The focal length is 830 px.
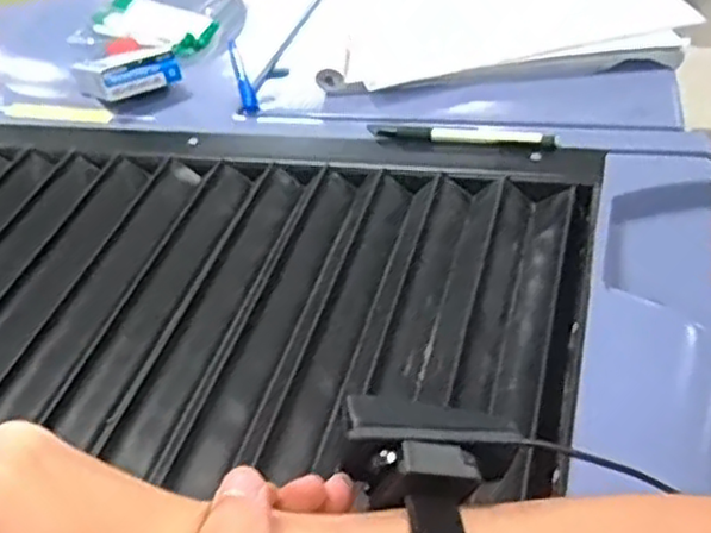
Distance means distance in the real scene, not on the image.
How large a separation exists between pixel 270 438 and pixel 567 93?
37.4 centimetres

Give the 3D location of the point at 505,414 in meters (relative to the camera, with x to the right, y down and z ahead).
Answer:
(0.084, 0.083, 0.455)

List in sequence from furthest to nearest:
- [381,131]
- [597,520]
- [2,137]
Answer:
[2,137] > [381,131] > [597,520]

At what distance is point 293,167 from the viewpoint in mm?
646

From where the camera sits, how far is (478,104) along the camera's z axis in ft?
2.195

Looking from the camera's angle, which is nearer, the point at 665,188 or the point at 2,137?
the point at 665,188

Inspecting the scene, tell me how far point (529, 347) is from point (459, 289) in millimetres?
74

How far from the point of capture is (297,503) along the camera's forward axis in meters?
0.309

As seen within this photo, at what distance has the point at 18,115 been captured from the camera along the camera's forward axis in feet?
2.473

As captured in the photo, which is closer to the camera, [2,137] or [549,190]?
[549,190]

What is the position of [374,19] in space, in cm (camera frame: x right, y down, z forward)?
(2.0, -25.3, 87.2)

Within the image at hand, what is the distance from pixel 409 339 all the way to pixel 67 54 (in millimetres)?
582

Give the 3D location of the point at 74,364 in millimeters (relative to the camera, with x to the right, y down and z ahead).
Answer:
(-175, 62, 519)

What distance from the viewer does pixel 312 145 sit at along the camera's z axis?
66.3cm

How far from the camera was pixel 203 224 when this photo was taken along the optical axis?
0.624 metres

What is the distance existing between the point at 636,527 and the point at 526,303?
0.746 feet

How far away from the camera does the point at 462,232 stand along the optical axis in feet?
1.918

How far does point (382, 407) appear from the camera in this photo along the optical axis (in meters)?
0.474

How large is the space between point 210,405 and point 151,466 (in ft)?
0.176

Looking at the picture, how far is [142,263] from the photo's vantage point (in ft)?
1.941

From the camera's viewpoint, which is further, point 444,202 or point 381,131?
point 381,131

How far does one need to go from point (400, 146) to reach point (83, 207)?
0.817ft

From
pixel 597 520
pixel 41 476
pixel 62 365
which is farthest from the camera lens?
pixel 62 365
